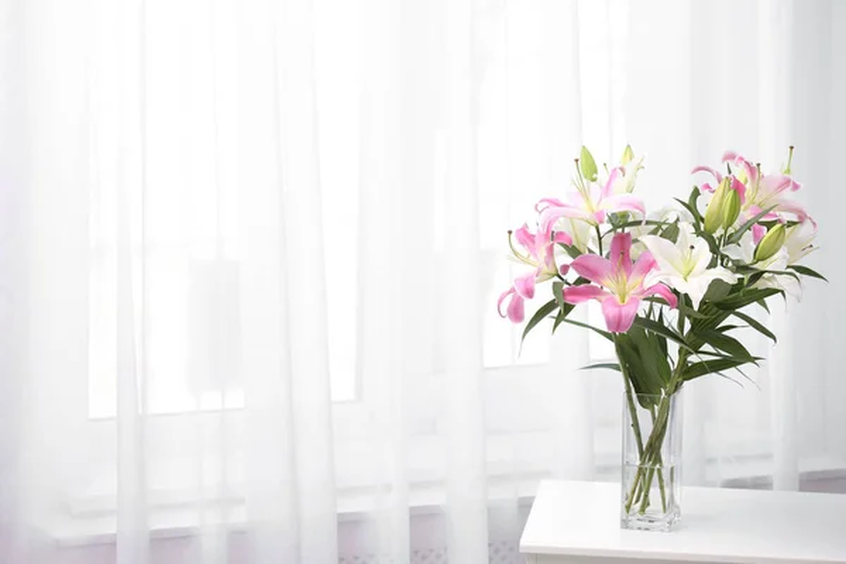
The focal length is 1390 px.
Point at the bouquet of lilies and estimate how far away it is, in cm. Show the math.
Position in the image: (664, 271)
Edges: (498, 308), (814, 237)
Span in the image = √((814 − 498)² + (308 − 237)²) = 324 px
Real span ≈ 53.6 cm
Depth = focal length × real span ÷ span in the image = 1390 × 53.6 ÷ 324 = 230.0 cm
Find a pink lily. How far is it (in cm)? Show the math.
Position in the image: (757, 189)
Edges: (697, 167), (807, 213)
Span in the image = √((807 − 697)² + (213 − 167)²) = 119 px
Real span ≈ 19.8 cm
Depth = focal length × real span ÷ span in the image = 1390 × 19.8 ÷ 119 = 231.3 cm
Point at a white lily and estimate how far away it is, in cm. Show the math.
Position in the image: (685, 264)
Edges: (645, 236), (733, 282)
Span in the image = √((733 − 645)² + (282 − 236)²) = 99 px
Real span ≈ 15.9 cm
Depth = focal length × real span ÷ span in the image = 1390 × 15.9 ÷ 99 = 223.2 cm
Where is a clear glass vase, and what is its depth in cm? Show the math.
Position in the image: (652, 461)
Edges: (650, 529), (653, 395)
Span in the image = √((653 − 650)² + (529 − 395)²) = 134 px
Real span ≈ 22.9 cm
Depth = focal length × real span ÷ span in the image = 1390 × 22.9 ÷ 134 = 237.5 cm
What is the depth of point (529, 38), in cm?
287.3
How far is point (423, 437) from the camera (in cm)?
294.1
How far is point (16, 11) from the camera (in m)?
2.699
